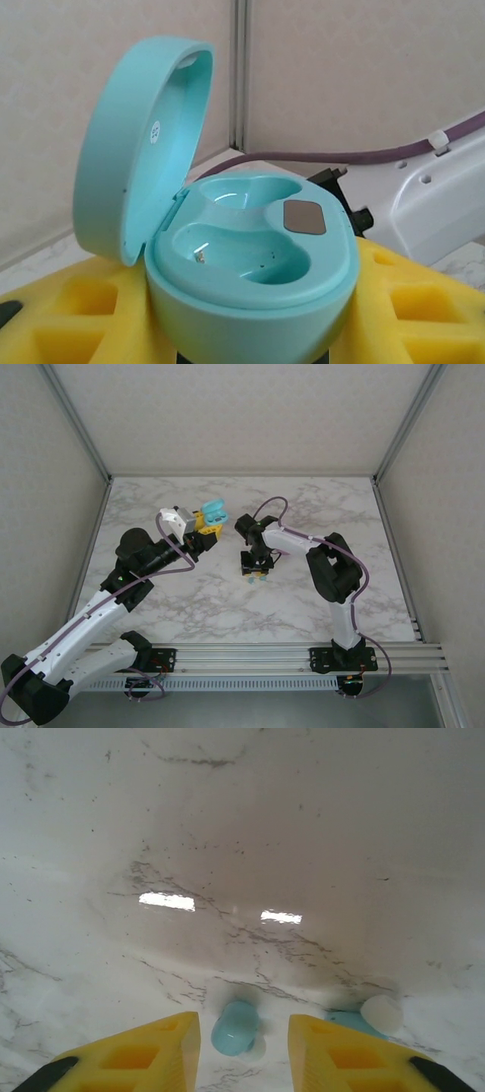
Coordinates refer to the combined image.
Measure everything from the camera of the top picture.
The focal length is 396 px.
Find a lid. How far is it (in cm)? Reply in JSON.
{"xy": [134, 167], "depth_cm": 5.6}
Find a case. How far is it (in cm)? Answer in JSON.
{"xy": [251, 284], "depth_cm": 6.1}
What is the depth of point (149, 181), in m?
0.09
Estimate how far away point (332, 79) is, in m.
0.81
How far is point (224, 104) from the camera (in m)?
0.94
